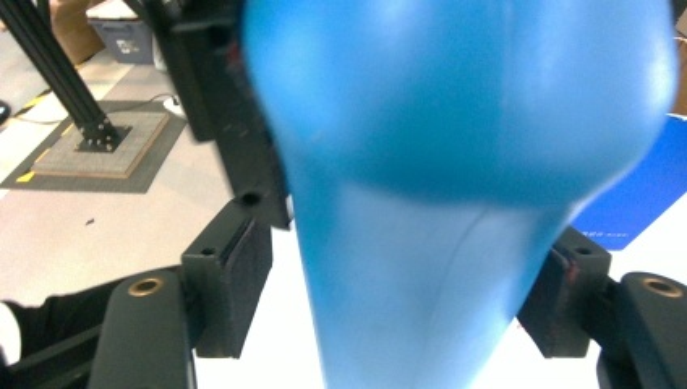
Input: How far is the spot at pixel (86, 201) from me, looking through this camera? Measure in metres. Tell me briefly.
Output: Depth: 1.31 metres.
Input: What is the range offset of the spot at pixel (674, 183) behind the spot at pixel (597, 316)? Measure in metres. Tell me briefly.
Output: My estimate is 0.20 metres.
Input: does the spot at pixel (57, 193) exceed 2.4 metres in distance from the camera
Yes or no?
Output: no
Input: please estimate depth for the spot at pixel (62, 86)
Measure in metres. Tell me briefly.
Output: Depth: 1.35 metres.
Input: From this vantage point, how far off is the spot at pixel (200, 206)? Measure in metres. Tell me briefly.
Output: I'd estimate 1.29 metres.
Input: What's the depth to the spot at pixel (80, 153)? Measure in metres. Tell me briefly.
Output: Roughly 1.48 metres from the viewpoint.
